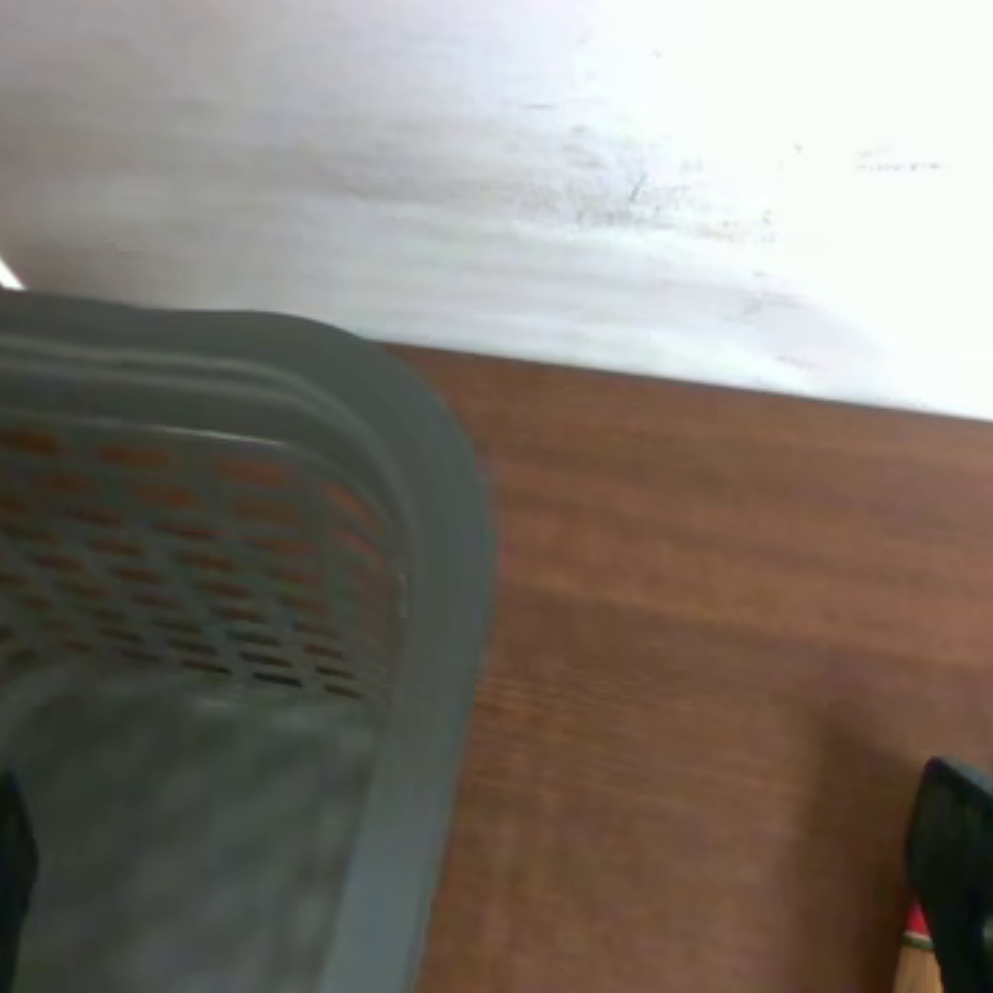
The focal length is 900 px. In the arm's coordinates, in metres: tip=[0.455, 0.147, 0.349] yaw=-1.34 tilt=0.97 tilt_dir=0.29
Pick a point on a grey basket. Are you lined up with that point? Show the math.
Grey basket: pixel (53, 536)
Going straight down, the gripper lands at: (536, 961)
Gap right in the picture ≈ -0.169 m
Gap up in the picture ≈ 0.131 m
Picture right, in the arm's axes = (cos(yaw), sin(yaw)) = (cos(-1.34), sin(-1.34)) = (0.229, -0.973)
Picture up, in the arm's axes = (-sin(yaw), cos(yaw)) = (0.973, 0.229)
Move = gap right × picture right + gap up × picture up = -0.169 × (0.229, -0.973) + 0.131 × (0.973, 0.229) = (0.089, 0.194) m
Target = tip + move = (0.455, 0.147) + (0.089, 0.194) = (0.544, 0.341) m
Distance to move = √(0.089² + 0.194²) = 0.213 m
Lined up (within 0.02 m)? 0.213 ≥ 0.02, so no
